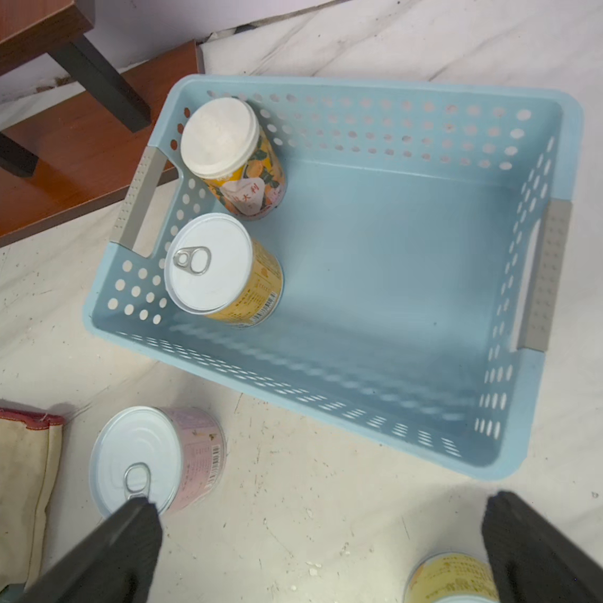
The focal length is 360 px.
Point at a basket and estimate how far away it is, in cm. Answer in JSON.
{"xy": [551, 164], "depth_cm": 20.8}
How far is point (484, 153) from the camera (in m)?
0.26
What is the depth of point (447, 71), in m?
0.33
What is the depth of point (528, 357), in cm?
18.2
